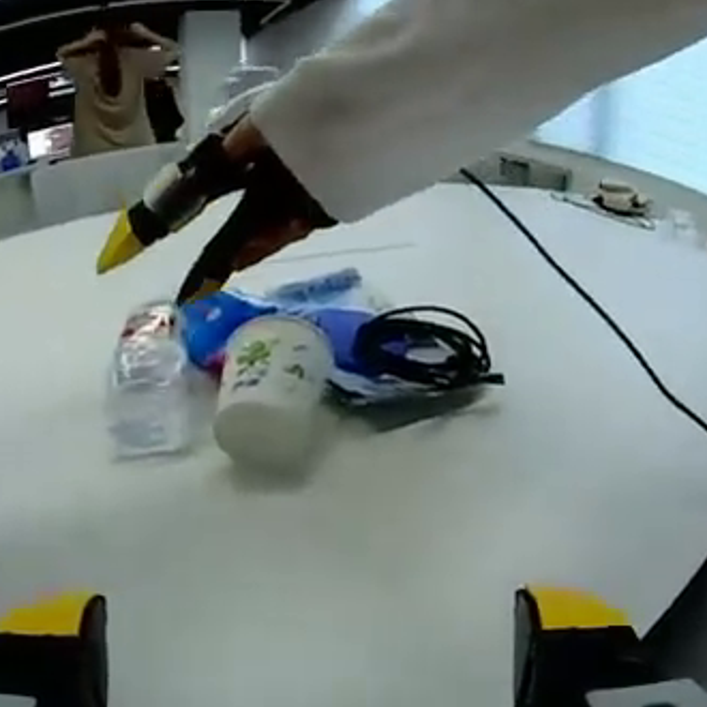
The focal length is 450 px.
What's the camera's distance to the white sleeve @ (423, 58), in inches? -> 7.3 inches
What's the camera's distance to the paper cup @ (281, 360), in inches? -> 10.3 inches
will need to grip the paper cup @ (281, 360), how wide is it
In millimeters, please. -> 61 millimeters
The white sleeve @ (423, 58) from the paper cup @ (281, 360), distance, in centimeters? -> 19.1 centimeters
